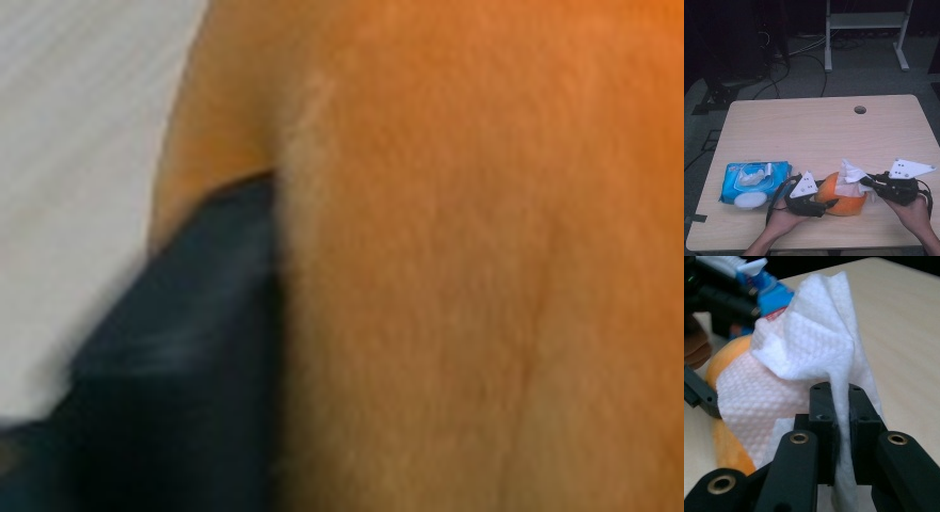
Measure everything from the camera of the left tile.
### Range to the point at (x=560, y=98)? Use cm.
~7.4 cm

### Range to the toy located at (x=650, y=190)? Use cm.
~7.2 cm

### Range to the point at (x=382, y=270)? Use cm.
~7.9 cm

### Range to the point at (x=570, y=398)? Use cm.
~7.3 cm

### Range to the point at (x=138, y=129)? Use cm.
~24.6 cm

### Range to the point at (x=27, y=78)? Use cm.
~26.3 cm

